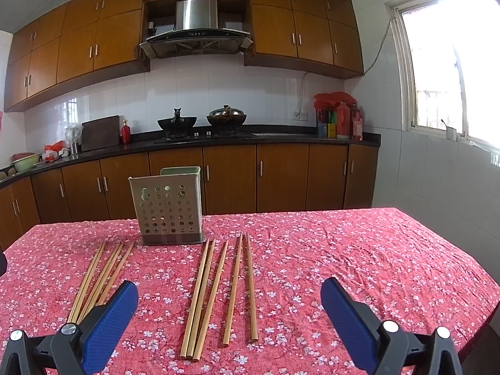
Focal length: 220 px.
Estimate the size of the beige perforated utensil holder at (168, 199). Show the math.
True size ≈ 15.6 cm
Opposite edges: (164, 168), (168, 244)
Size in pixels = √((168 - 164)² + (244 - 168)²) = 76 px
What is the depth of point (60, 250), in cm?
40.0
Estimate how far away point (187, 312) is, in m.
0.27
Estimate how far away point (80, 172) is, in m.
1.36
